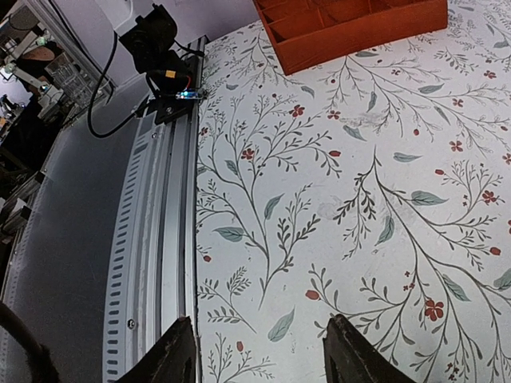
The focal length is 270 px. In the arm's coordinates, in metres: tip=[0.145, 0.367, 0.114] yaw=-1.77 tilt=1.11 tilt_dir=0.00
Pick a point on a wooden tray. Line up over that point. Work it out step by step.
Wooden tray: at (357, 31)
Where the gripper would land: (314, 341)
Error right in the image ≈ 0.122 m
Error up in the image ≈ 0.332 m
Image right, in the arm's axes = (cos(yaw), sin(yaw)) = (cos(-1.77), sin(-1.77)) = (-0.198, -0.980)
Image up, in the arm's axes = (-sin(yaw), cos(yaw)) = (0.980, -0.198)
Move = error right × image right + error up × image up = 0.122 × (-0.198, -0.980) + 0.332 × (0.980, -0.198) = (0.301, -0.185) m
Goal = tip + move = (0.145, 0.367) + (0.301, -0.185) = (0.446, 0.182) m
Length of the move = √(0.301² + (-0.185)²) = 0.353 m
Lined up to begin with (within 0.02 m)? 0.353 ≥ 0.02, so no
